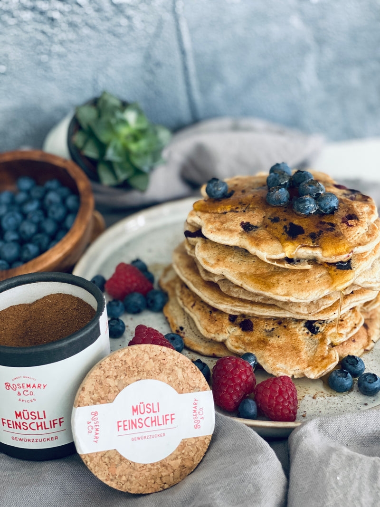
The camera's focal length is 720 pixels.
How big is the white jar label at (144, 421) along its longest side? Approximately 64 mm.
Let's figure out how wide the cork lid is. Approximately 68 mm.
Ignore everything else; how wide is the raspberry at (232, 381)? Approximately 21 mm.
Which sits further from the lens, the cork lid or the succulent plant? The succulent plant.
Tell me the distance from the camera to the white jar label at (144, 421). Approximately 323 mm.
